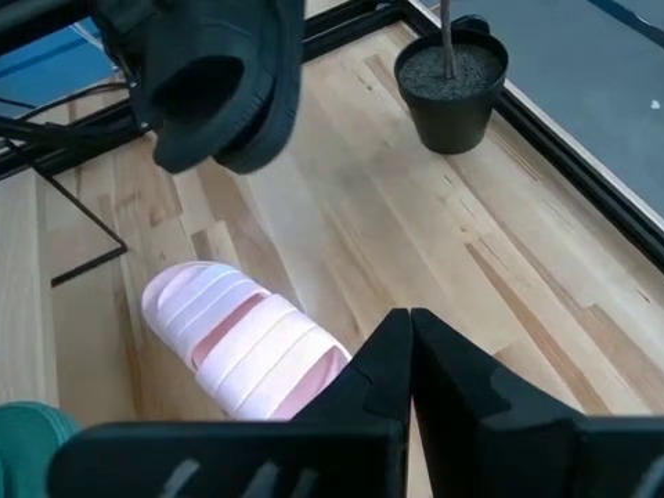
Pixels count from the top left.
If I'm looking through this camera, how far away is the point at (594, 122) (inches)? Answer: approx. 65.7 in
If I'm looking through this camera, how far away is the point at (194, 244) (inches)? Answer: approx. 22.2 in
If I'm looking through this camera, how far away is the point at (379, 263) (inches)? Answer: approx. 19.2 in
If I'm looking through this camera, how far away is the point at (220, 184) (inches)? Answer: approx. 24.0 in
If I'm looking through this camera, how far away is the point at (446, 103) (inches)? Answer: approx. 18.1 in
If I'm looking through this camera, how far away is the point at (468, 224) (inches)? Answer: approx. 19.1 in
